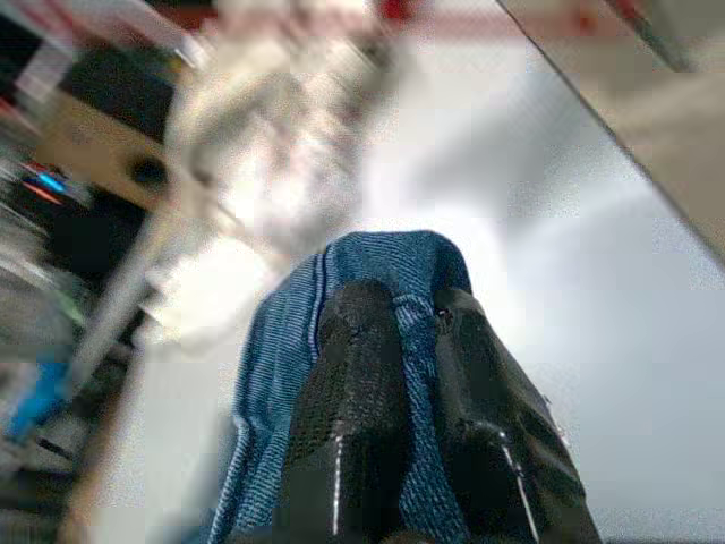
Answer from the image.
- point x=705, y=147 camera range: 80.9cm
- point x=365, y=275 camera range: 10.4cm
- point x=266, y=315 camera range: 12.8cm
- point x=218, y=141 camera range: 50.2cm
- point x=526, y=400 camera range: 6.4cm
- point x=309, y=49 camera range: 47.6cm
